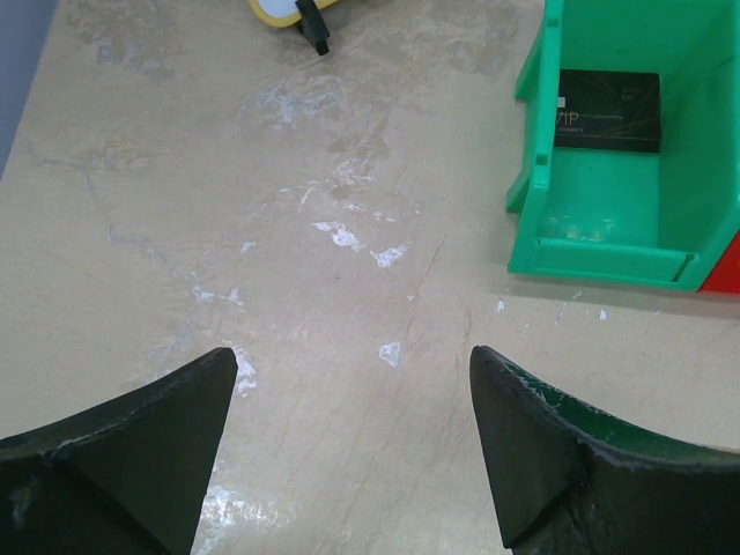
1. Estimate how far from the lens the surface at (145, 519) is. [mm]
87mm
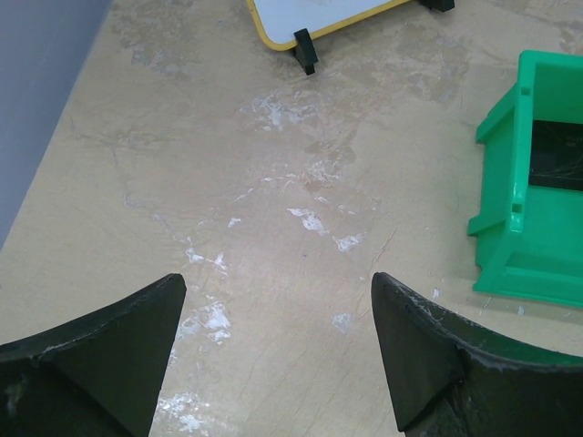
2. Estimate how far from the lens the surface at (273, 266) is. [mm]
322mm
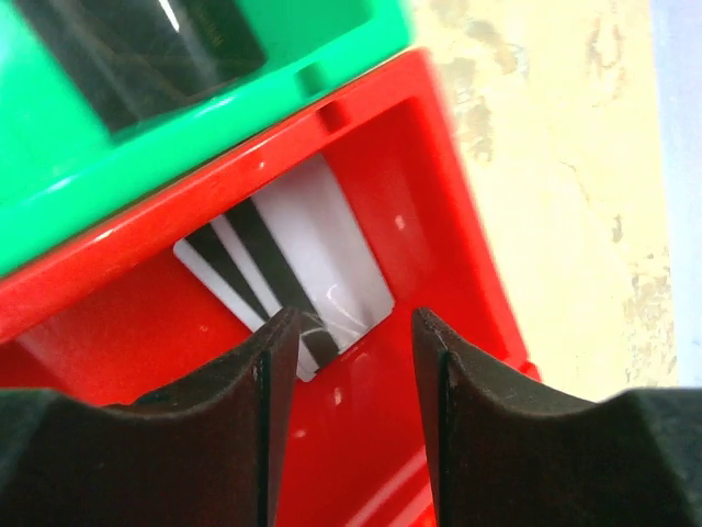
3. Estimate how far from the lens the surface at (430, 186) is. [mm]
134mm
